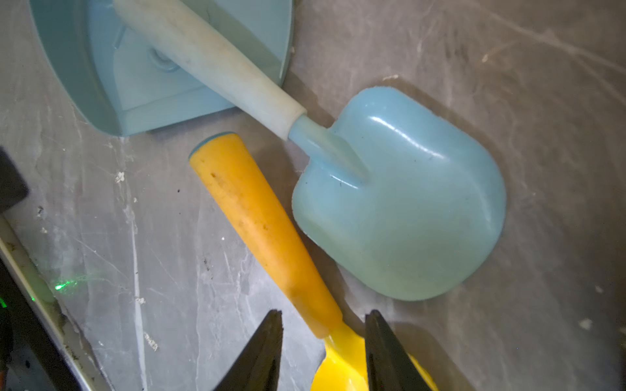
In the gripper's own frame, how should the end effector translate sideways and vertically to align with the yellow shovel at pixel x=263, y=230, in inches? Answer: left 1.1, then up 1.1
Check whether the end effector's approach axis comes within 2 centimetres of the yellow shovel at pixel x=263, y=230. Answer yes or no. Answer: no
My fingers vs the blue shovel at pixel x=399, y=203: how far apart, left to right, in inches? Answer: right 1.5
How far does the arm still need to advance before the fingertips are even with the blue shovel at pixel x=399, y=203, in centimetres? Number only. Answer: 3.1
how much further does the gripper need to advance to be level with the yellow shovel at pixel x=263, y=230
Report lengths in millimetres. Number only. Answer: 23
